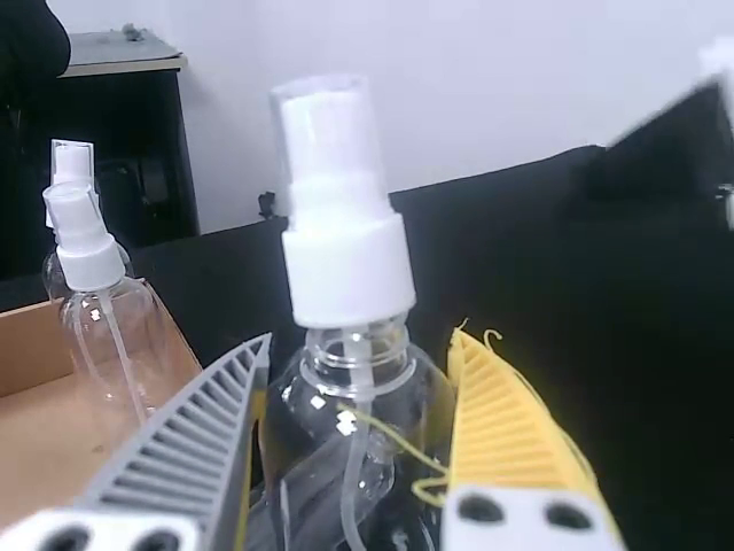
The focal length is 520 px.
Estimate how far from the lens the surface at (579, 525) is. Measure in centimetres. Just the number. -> 7.4
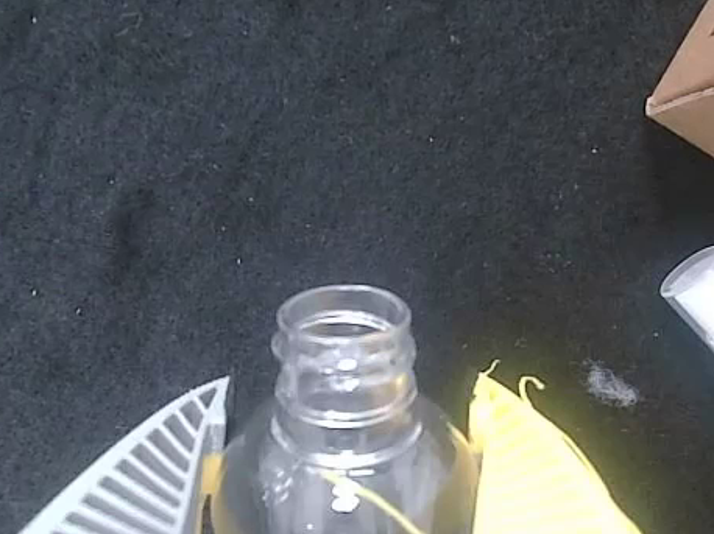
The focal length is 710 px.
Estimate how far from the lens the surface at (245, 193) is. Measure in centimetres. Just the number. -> 17.3
